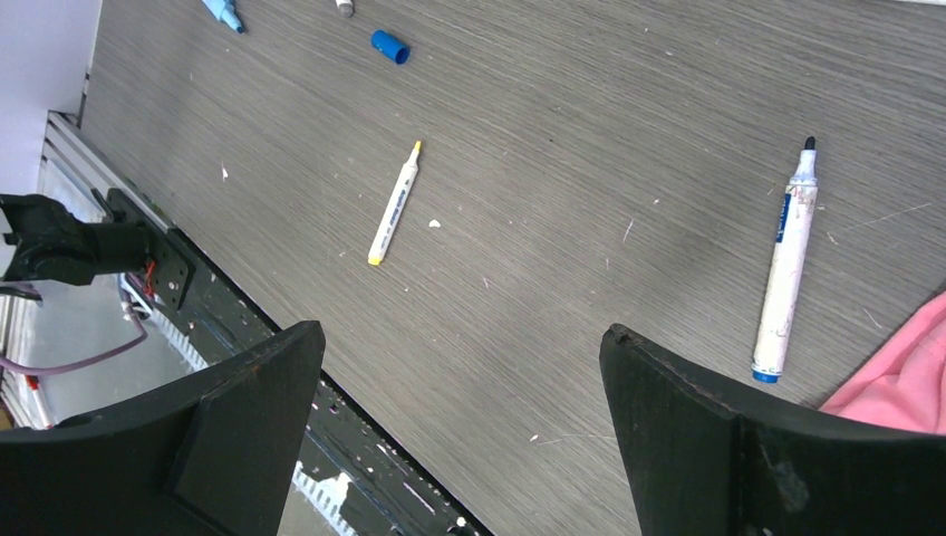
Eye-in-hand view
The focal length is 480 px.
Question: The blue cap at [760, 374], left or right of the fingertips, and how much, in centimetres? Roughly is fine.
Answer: 17 cm right

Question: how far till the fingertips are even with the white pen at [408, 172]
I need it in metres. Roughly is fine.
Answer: 0.23 m

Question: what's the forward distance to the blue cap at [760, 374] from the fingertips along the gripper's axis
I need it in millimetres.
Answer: 51 mm

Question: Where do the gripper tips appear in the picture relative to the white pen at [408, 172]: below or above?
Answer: below

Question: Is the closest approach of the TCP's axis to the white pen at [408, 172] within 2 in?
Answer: no

